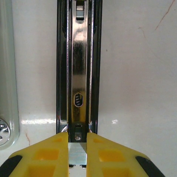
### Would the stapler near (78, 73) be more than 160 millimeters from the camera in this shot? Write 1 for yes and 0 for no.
0

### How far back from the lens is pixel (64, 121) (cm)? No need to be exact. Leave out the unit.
10

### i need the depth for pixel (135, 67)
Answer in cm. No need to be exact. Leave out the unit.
12

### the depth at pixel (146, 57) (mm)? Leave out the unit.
122

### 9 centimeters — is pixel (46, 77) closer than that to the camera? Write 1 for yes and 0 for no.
0

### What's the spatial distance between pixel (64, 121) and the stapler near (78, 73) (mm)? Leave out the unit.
34

